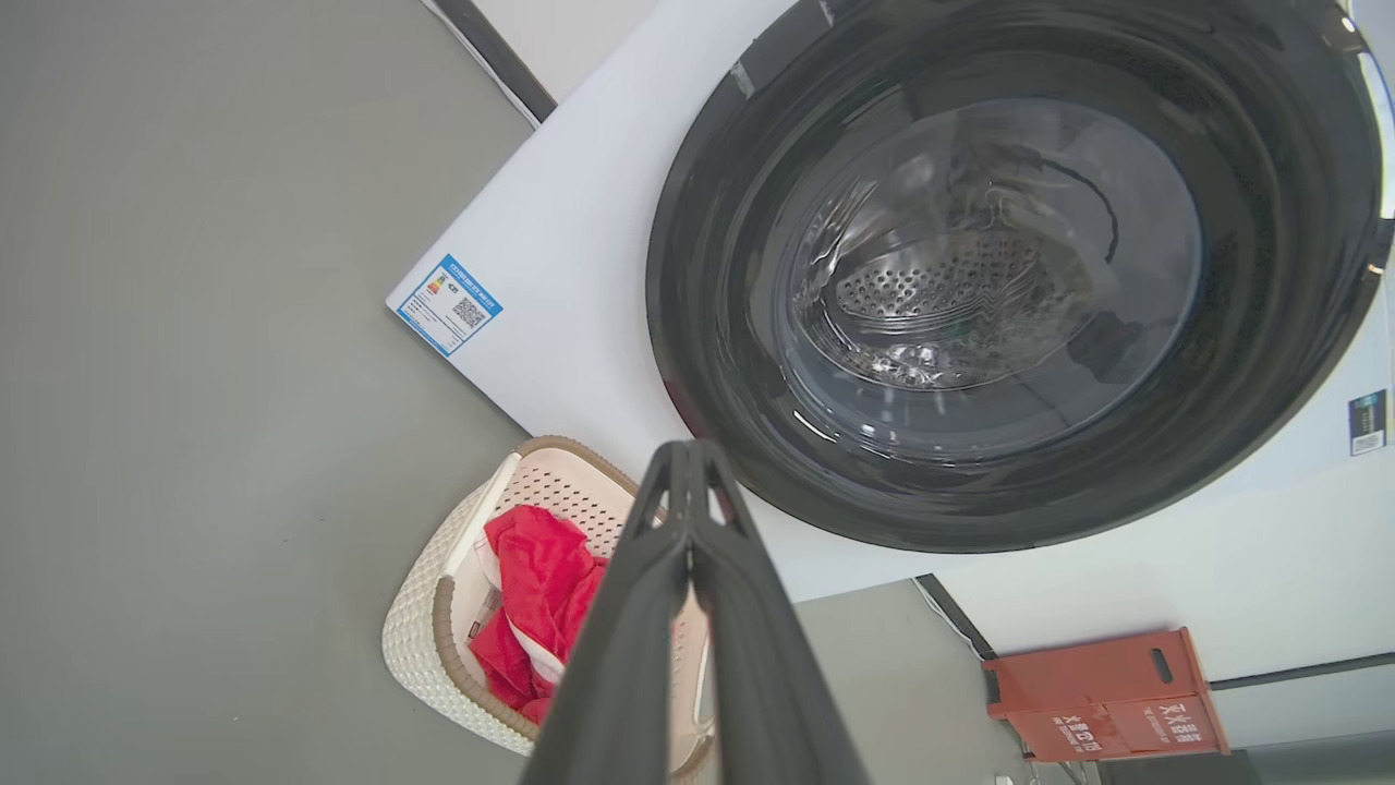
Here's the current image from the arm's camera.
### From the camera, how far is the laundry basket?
52 centimetres.

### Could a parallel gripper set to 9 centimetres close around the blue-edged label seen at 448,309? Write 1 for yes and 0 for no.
1

